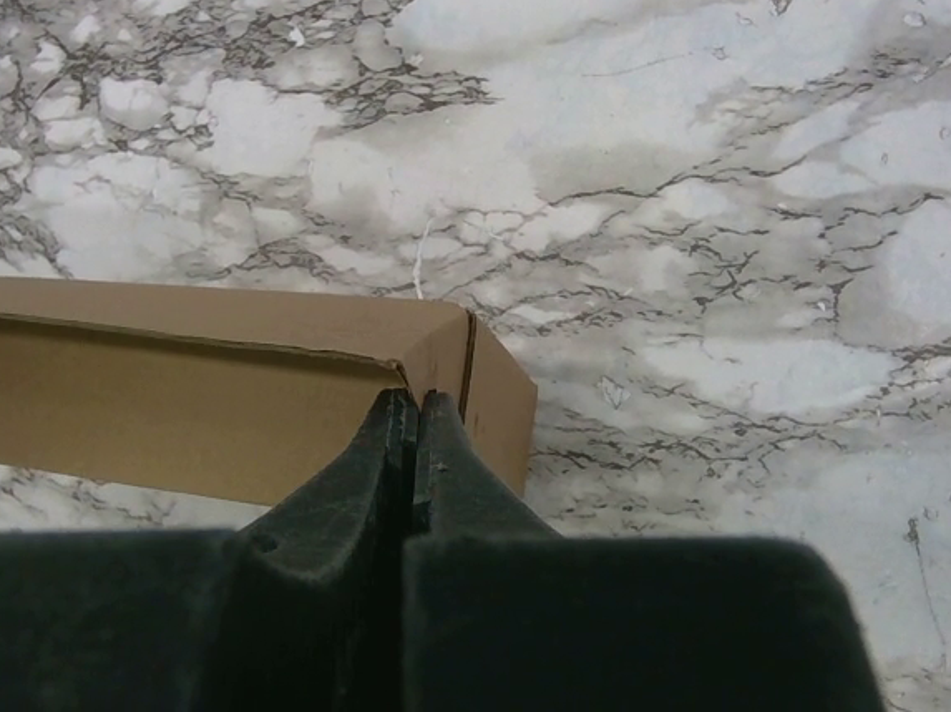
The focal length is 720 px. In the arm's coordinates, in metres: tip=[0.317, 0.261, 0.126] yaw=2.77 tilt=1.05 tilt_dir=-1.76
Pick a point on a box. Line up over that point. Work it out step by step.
Box: at (191, 389)
Going straight down, the gripper lands at: (506, 414)
Offset right in the picture ≈ -0.075 m
Offset up in the picture ≈ 0.007 m
Picture right, in the arm's axes = (cos(yaw), sin(yaw)) = (cos(2.77), sin(2.77)) = (-0.932, 0.363)
Picture up, in the arm's axes = (-sin(yaw), cos(yaw)) = (-0.363, -0.932)
Move = offset right × picture right + offset up × picture up = -0.075 × (-0.932, 0.363) + 0.007 × (-0.363, -0.932) = (0.067, -0.034) m
Goal = tip + move = (0.317, 0.261) + (0.067, -0.034) = (0.384, 0.227) m
Length of the move = √(0.067² + (-0.034)²) = 0.075 m
Lined up already (within 0.02 m)? 0.075 ≥ 0.02, so no
